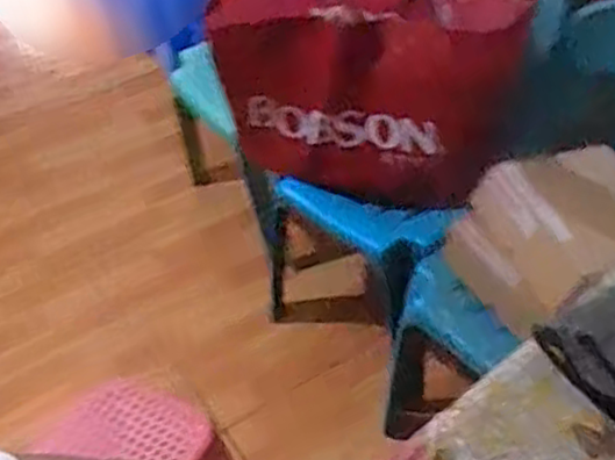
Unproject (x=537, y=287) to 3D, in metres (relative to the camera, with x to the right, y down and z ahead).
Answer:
(0.373, 0.092, 1.309)

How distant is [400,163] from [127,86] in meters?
1.472

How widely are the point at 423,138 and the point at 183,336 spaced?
2.692 ft

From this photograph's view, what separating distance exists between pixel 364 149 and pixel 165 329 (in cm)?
74.1

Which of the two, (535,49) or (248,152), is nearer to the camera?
(535,49)

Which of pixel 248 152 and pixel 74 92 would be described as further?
pixel 74 92

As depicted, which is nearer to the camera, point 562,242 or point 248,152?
point 562,242

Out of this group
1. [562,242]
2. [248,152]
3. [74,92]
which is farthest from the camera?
[74,92]

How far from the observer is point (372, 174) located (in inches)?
61.89

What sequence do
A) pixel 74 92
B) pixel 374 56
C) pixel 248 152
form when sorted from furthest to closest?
pixel 74 92 → pixel 248 152 → pixel 374 56

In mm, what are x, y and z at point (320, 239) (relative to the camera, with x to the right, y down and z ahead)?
(33, 25, 2058)

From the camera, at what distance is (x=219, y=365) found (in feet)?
6.118

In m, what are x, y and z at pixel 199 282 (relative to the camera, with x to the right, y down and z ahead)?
(-0.270, 0.135, 2.104)

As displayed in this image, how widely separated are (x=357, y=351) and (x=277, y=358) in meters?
0.182

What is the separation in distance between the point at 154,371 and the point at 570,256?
40.46 inches

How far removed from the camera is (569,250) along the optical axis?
130.0 centimetres

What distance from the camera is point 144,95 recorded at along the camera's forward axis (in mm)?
2793

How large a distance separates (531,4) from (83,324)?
1.294m

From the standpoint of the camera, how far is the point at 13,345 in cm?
207.2

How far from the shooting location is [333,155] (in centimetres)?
157.6

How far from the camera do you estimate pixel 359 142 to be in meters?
1.533

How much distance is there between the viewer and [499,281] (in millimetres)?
1299

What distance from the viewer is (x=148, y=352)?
195.4cm
